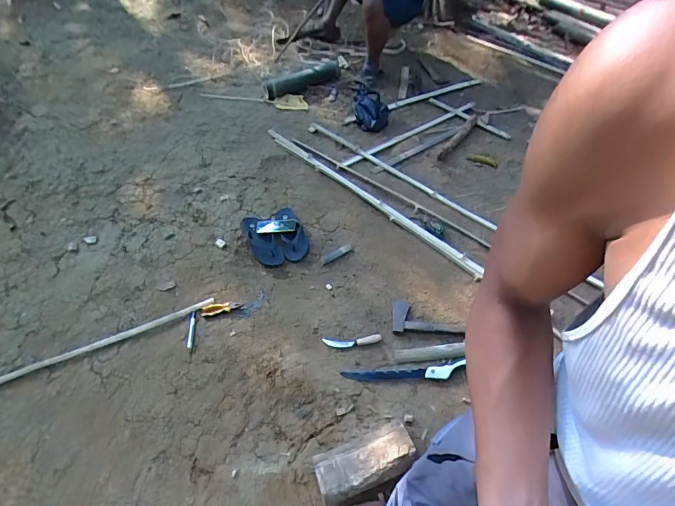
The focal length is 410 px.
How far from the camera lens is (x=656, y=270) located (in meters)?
0.207

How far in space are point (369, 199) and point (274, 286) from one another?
577mm

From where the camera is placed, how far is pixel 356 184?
1.887 metres

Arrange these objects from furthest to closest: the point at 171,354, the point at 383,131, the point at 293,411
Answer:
1. the point at 383,131
2. the point at 171,354
3. the point at 293,411

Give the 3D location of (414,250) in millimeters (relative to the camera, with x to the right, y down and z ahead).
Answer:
(309, -12, 1625)

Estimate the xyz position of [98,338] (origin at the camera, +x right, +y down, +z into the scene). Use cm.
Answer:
(-90.7, 32.3, 154.0)

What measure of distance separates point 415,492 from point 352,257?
937mm

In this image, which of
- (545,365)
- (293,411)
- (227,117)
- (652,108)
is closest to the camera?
(652,108)

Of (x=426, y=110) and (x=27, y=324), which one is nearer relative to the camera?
(x=27, y=324)

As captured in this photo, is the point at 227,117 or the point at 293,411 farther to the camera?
the point at 227,117

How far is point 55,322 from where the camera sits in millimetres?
1613

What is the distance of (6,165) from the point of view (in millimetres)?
2282

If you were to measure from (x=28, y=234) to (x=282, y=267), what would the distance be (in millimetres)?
1275

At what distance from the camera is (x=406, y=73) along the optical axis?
233.2 centimetres

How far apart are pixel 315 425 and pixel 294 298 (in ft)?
1.554

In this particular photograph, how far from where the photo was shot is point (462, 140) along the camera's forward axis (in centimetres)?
201.4

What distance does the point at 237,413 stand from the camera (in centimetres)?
133.7

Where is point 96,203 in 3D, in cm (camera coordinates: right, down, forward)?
(-119.2, -24.6, 200.1)

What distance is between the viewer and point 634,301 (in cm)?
22.4

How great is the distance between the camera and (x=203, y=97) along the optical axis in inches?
101.36

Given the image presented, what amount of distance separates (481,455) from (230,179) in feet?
6.059

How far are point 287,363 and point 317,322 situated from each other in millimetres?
184

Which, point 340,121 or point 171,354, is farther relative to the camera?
point 340,121
